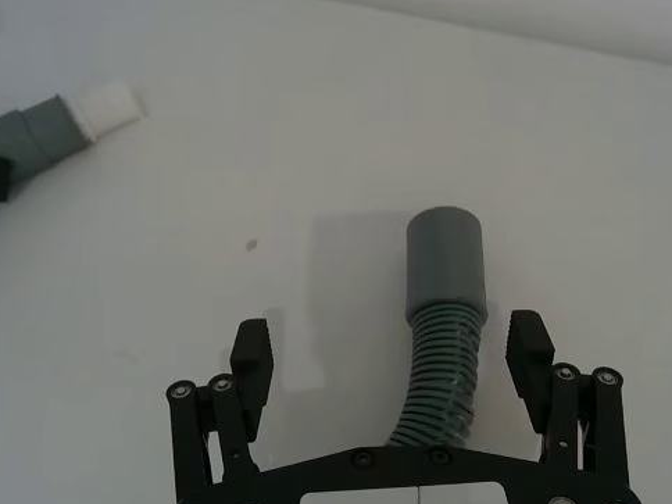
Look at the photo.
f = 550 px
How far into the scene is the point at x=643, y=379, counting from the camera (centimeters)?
16 centimeters

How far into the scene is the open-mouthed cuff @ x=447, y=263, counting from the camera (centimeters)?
16 centimeters

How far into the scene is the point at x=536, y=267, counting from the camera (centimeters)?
19 centimeters

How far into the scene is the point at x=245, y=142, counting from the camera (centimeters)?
25 centimeters

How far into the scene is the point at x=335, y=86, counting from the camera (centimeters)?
26 centimeters

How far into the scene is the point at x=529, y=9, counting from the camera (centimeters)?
27 centimeters

